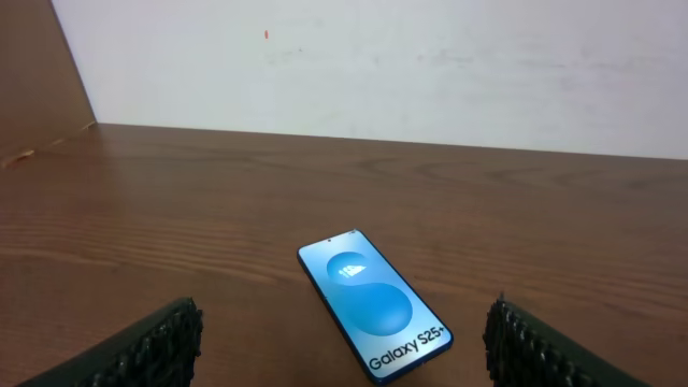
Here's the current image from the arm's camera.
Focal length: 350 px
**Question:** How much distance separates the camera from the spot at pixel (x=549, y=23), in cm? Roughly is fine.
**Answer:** Depth: 49 cm.

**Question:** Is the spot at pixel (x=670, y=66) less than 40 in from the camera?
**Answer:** Yes.

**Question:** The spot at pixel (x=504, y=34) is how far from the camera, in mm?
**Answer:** Maybe 506 mm.

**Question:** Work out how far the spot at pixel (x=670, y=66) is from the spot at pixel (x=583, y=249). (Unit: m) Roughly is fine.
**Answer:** Around 0.36 m, point to point.

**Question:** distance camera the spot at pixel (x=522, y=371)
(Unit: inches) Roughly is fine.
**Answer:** Roughly 3 in from the viewpoint.

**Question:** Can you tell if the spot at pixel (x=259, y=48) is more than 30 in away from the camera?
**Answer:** No.

